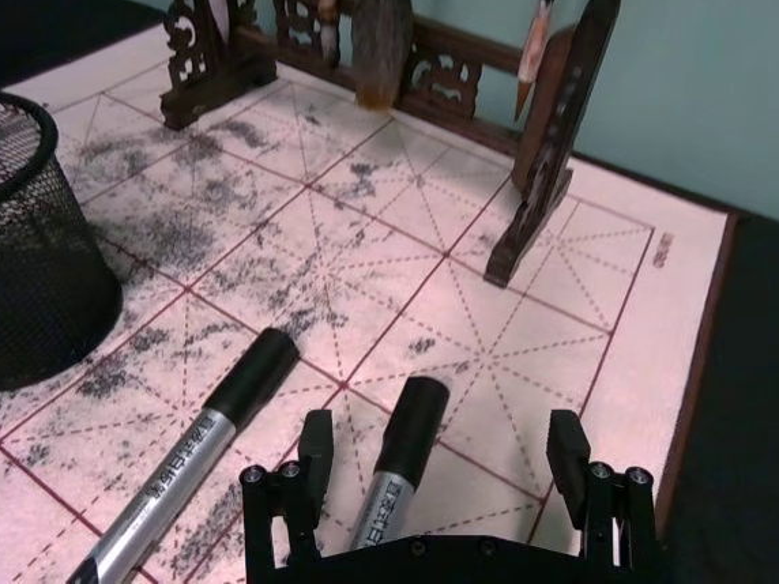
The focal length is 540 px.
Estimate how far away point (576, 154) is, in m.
0.40
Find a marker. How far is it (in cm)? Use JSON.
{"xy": [263, 366], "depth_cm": 23.7}
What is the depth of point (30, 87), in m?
0.40
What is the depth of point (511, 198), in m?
0.36
